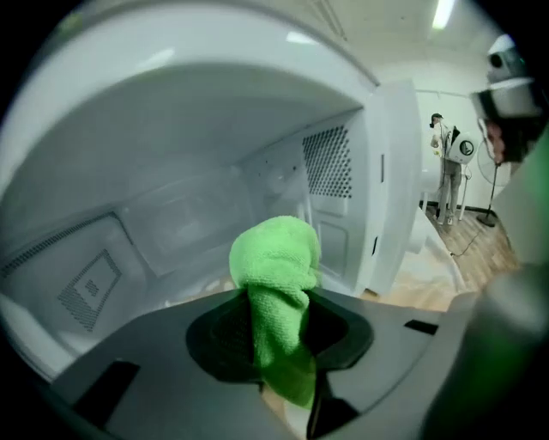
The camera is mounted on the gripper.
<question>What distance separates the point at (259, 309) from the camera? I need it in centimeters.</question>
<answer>6.7cm</answer>
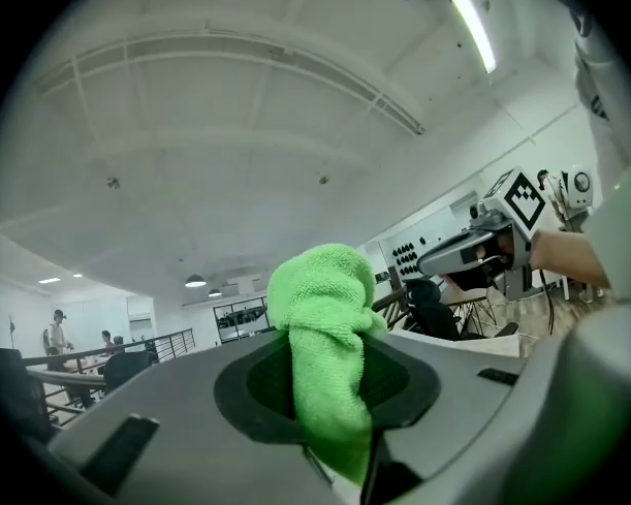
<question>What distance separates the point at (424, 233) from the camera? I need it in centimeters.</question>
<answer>405.0cm</answer>
